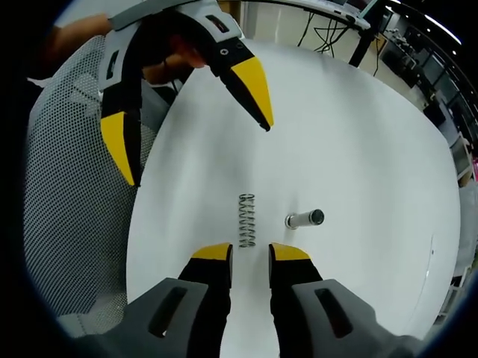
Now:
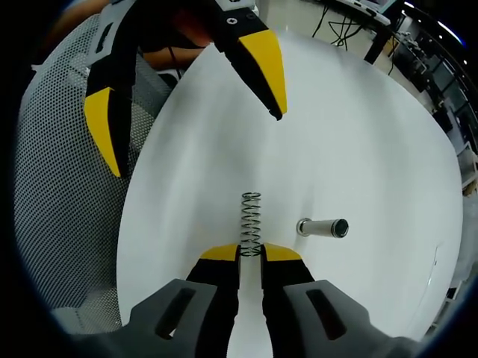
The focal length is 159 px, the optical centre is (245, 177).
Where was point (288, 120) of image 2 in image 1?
[277, 128]
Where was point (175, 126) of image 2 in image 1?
[175, 140]
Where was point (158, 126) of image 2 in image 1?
[160, 140]
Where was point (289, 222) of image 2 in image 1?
[278, 217]
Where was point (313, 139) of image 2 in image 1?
[298, 144]
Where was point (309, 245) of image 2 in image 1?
[297, 236]
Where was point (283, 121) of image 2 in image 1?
[272, 131]
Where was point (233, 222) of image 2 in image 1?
[231, 220]
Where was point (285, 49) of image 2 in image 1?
[272, 61]
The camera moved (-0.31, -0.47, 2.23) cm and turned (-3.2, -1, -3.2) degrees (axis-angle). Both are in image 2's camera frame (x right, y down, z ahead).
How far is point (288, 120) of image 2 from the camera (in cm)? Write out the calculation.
In image 1: (277, 128)
Lens distortion: small
Without the rotation = (277, 128) rotated by (3.2, 1, 3.2) degrees = (284, 120)
Shift in x = 284 − 288 = -4 px, too small to triangulate
Estimated depth ≈ 16.1 cm
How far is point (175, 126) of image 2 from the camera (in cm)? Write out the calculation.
In image 1: (175, 140)
Lens distortion: too large to triangulate
Estimated depth ≈ 15.6 cm
